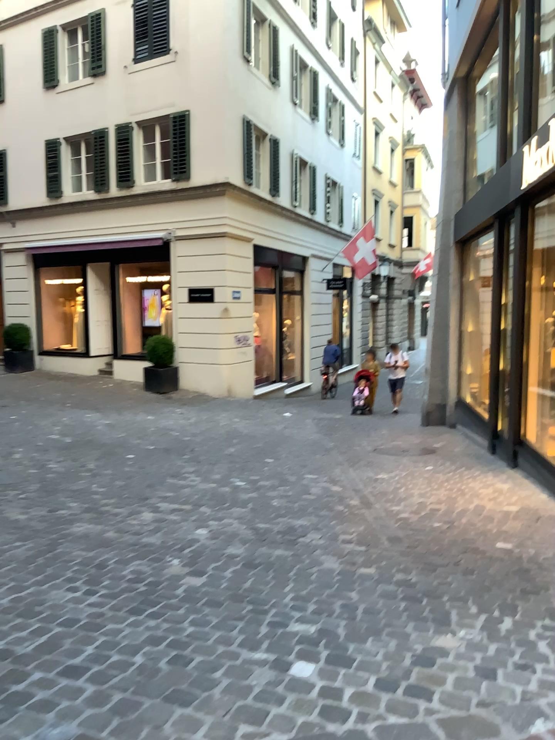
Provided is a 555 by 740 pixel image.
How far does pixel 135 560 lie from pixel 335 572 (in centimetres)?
103

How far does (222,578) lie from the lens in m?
2.97

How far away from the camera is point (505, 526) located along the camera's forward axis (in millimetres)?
4094

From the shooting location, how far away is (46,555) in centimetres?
326

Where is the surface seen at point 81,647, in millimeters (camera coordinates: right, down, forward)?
(-718, 1049, 2264)

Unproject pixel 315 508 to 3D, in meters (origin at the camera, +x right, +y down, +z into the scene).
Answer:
(0.28, 1.07, 4.48)

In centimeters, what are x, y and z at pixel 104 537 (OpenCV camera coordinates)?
(-100, 103, 359)

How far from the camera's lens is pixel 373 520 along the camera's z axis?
418 cm

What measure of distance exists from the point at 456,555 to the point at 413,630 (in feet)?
3.57

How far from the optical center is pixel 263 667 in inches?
84.4

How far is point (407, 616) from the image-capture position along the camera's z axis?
2590 mm

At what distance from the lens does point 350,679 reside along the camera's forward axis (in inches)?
82.0

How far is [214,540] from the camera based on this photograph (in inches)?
141

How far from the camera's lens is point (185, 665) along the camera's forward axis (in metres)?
2.16
